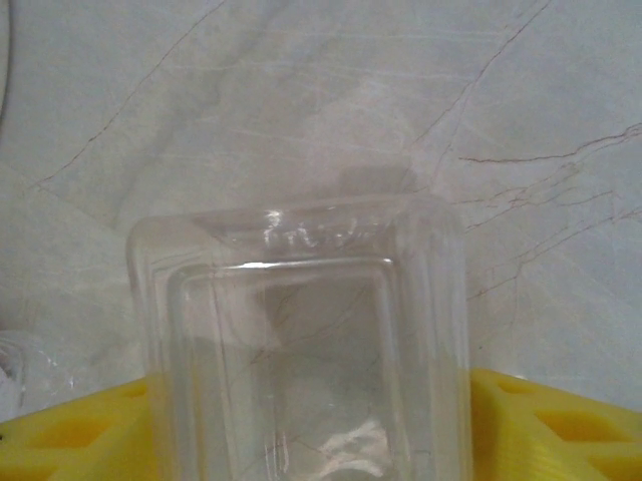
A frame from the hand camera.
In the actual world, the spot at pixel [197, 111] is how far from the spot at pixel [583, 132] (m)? 0.106 m
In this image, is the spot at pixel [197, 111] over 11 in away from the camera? Nope
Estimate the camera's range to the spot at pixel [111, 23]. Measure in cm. 11.4 cm
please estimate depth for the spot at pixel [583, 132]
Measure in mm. 103 mm
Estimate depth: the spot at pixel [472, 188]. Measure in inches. 4.2 in
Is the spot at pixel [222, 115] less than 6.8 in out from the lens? Yep
